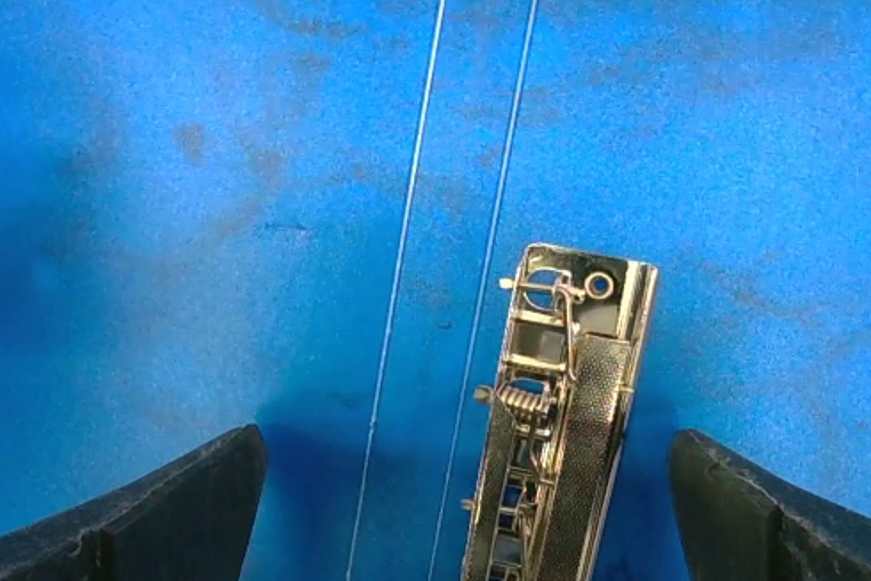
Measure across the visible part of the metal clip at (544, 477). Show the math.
Real span ≈ 2.6 cm
Endpoints: (480, 464), (608, 491)
Span in pixels = √((608 - 480)² + (491 - 464)²) = 131 px
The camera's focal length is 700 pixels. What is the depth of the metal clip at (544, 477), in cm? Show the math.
Depth = focal length · real span / span in pixels = 700 · 2.6 / 131 = 13.9 cm
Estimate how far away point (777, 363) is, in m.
0.142
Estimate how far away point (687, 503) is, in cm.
13.7
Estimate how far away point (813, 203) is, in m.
0.137
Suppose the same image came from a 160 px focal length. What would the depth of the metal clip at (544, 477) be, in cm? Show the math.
Depth = focal length · real span / span in pixels = 160 · 2.6 / 131 = 3.2 cm
